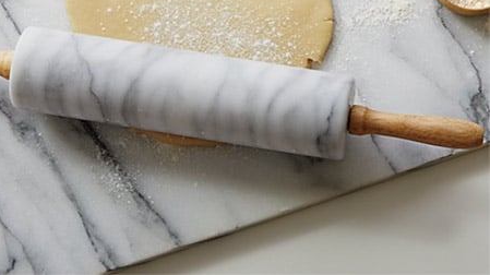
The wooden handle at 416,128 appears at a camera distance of 108.7 cm.
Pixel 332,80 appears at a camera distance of 109.8 cm.
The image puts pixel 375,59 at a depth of 115.0 cm.
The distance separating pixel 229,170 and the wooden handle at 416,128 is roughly 14.8 cm.
